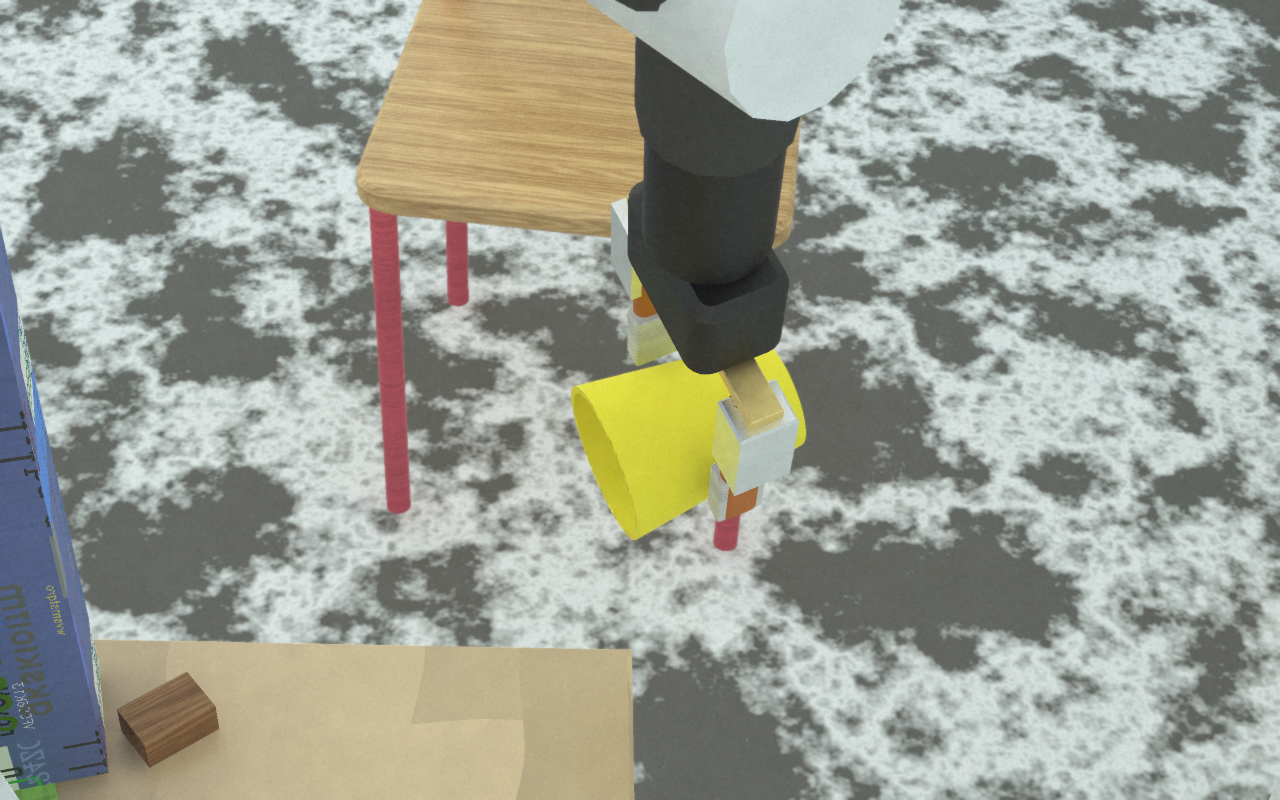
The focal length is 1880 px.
the block at (168, 719) distance from lens ... 29.8 in.
the cup at (658, 437) observed depth ... 28.4 in.
excess range of pixel (558, 139) relative to pixel (37, 453) ... 50.7 in.
pixel (796, 103) camera distance ... 19.9 in.
pixel (373, 8) z-depth ... 117.3 in.
pixel (807, 7) vs pixel (463, 50) nearer ... Pixel (807, 7).
depth at pixel (512, 574) ... 82.8 in.
